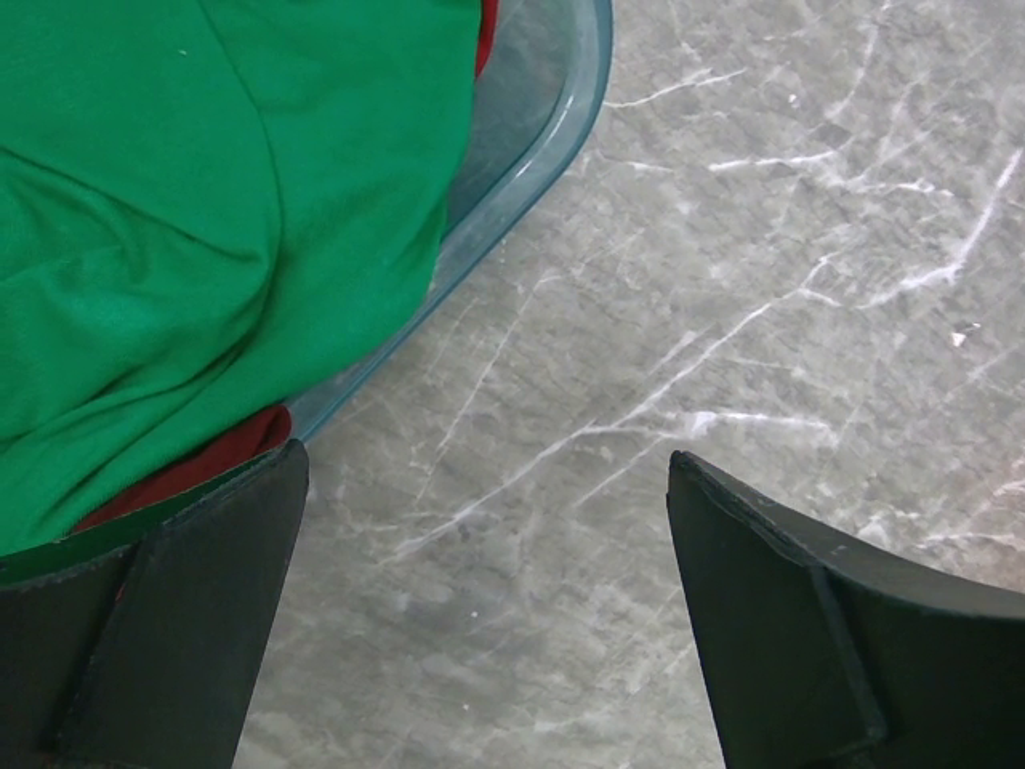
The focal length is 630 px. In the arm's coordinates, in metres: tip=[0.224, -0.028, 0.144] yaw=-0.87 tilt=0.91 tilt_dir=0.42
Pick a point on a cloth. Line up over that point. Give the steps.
Cloth: at (226, 169)
Spot straight below the gripper: (393, 422)
Gap right in the image ≈ -0.062 m
Gap up in the image ≈ 0.078 m
Image right, in the arm's axes = (cos(yaw), sin(yaw)) = (cos(-0.87), sin(-0.87)) = (0.645, -0.764)
Image up, in the arm's axes = (-sin(yaw), cos(yaw)) = (0.764, 0.645)
Move = gap right * image right + gap up * image up = -0.062 * (0.645, -0.764) + 0.078 * (0.764, 0.645) = (0.020, 0.098) m
Target = tip + move = (0.224, -0.028) + (0.020, 0.098) = (0.244, 0.070) m
Distance to move = sqrt(0.020^2 + 0.098^2) = 0.100 m
Lined up to begin with (within 0.02 m)? 0.100 >= 0.02, so no
